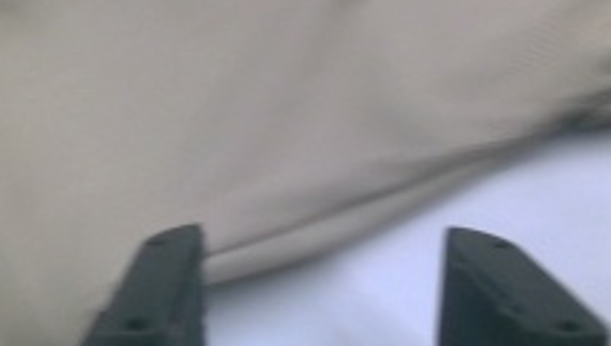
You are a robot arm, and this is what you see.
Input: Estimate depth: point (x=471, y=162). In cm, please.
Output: Its depth is about 16.8 cm.
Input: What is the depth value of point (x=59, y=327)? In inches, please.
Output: 5.4 in or so.
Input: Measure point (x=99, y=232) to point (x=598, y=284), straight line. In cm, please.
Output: approx 12.1 cm
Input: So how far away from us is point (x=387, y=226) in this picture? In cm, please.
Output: 15.7 cm.
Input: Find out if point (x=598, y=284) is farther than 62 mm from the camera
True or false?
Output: True
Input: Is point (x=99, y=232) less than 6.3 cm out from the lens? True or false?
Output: False
